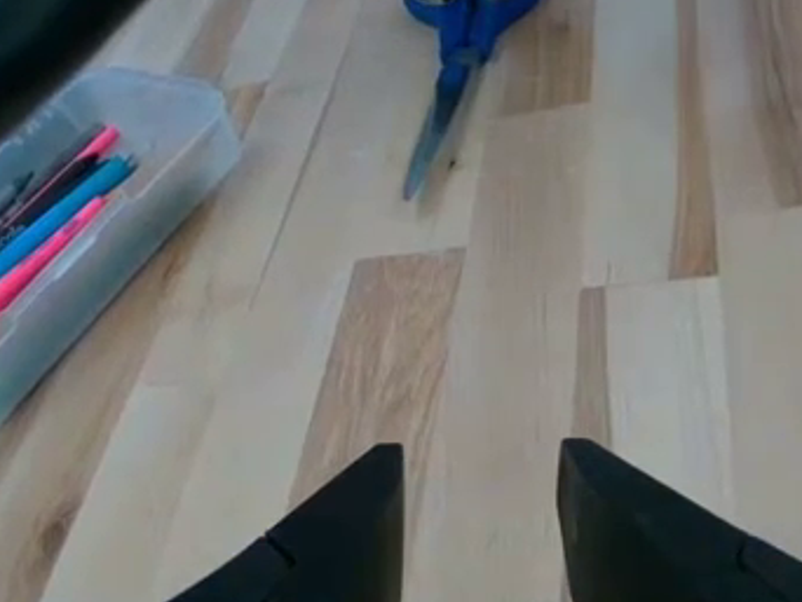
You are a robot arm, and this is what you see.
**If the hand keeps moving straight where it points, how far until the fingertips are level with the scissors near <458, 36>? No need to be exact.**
Approximately 0.30 m.

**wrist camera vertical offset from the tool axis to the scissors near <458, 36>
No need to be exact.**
It's 0.07 m up.

